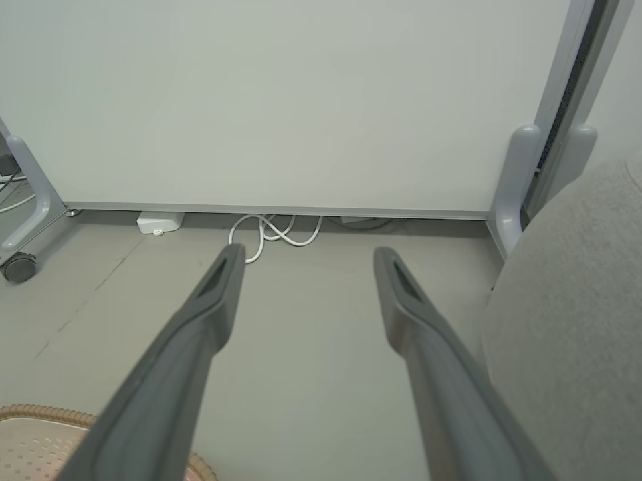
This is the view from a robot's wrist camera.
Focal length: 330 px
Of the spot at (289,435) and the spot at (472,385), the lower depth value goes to the spot at (472,385).
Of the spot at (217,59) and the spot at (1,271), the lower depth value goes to the spot at (217,59).
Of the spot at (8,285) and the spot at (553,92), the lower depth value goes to the spot at (553,92).
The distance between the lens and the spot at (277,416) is 427 millimetres.
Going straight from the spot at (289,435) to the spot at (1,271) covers 663 millimetres.
